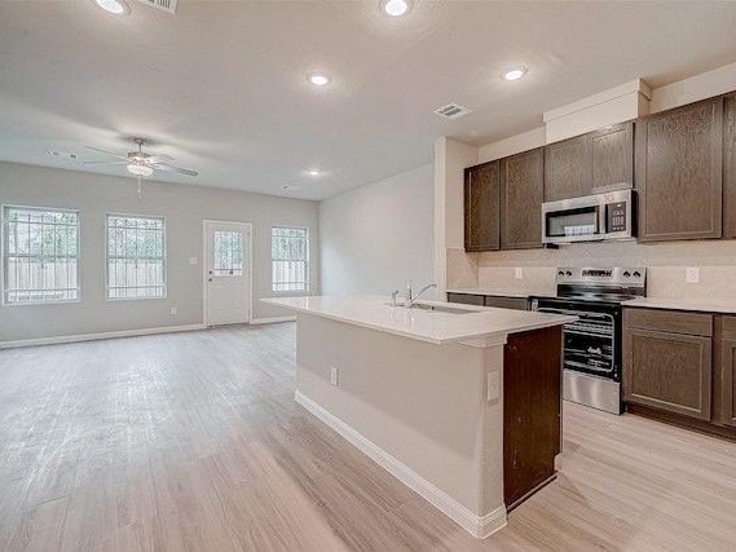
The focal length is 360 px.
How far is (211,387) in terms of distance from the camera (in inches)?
146

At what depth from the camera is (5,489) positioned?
6.74 ft

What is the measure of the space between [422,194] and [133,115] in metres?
3.65

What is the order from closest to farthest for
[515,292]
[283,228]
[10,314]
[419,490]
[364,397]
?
[419,490], [364,397], [515,292], [10,314], [283,228]

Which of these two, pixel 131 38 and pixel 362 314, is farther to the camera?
pixel 131 38

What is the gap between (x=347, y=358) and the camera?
2.56m

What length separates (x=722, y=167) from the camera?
2.46 m

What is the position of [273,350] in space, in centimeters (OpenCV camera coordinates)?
(-133, 107, 524)

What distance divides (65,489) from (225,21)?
284cm

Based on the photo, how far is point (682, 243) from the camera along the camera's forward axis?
284 centimetres

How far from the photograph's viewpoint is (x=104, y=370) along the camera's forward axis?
14.4 feet

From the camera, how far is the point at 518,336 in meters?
1.72

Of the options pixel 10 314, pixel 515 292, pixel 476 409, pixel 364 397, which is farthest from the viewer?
pixel 10 314

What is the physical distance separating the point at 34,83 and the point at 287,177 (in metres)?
3.47

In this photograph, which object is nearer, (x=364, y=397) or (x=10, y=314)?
(x=364, y=397)

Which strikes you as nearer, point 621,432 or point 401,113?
point 621,432

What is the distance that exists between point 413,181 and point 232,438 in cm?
440

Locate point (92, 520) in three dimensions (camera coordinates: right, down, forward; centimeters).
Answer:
(-129, 115, 178)

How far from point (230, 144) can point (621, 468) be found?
4.93m

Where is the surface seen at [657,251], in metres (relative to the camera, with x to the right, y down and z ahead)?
(2.49, -0.21, 3.00)

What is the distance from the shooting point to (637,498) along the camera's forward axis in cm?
178

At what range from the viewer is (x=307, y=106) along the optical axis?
11.5ft

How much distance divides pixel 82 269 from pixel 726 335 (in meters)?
8.00
